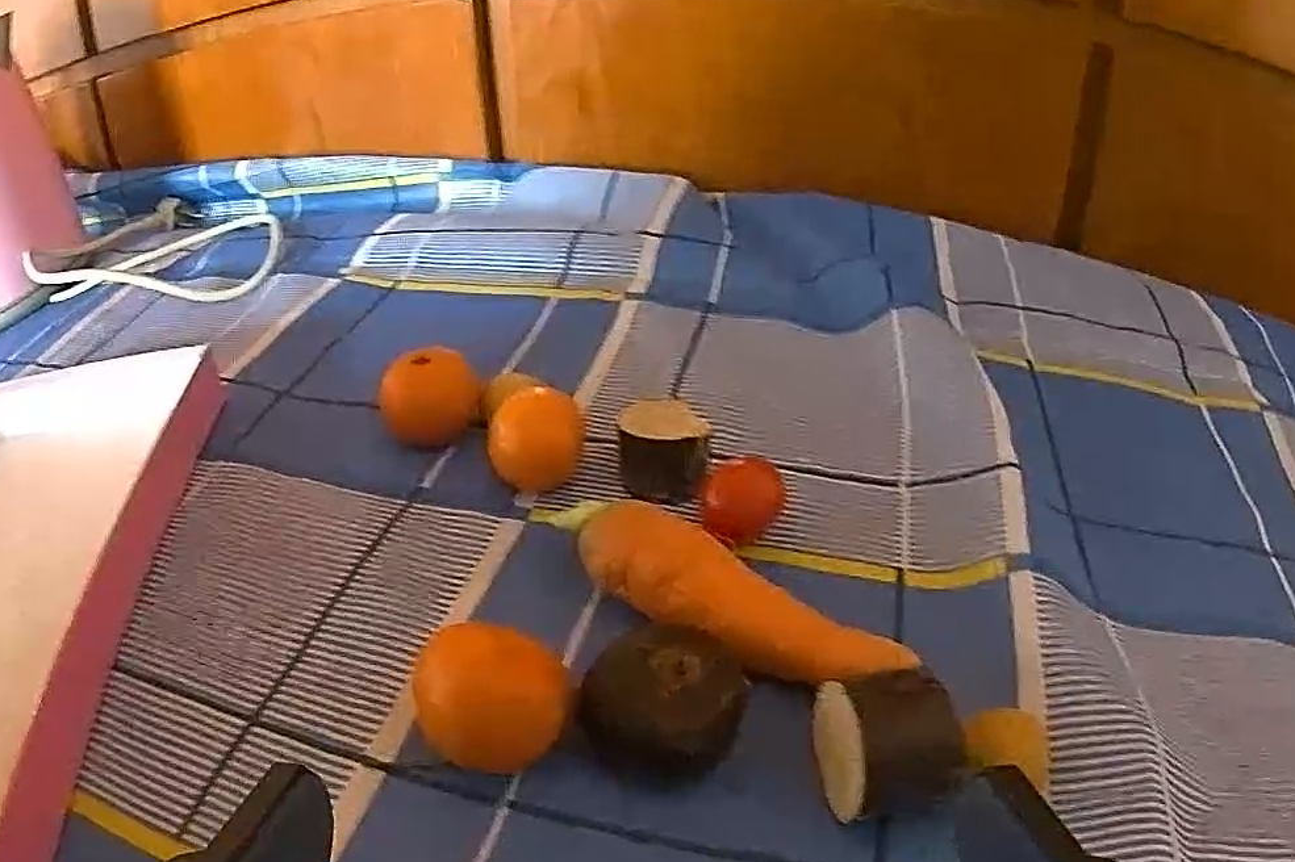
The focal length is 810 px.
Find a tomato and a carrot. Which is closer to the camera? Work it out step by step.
Tomato: pixel (743, 499), depth ~ 25.4 cm
Carrot: pixel (727, 598), depth ~ 22.3 cm
Compare the depths: 22.3 < 25.4
Closer to the camera: carrot
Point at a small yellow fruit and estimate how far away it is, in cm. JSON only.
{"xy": [1010, 739], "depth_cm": 18.2}
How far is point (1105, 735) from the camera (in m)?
0.194
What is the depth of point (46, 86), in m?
0.502
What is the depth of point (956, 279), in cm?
39.4
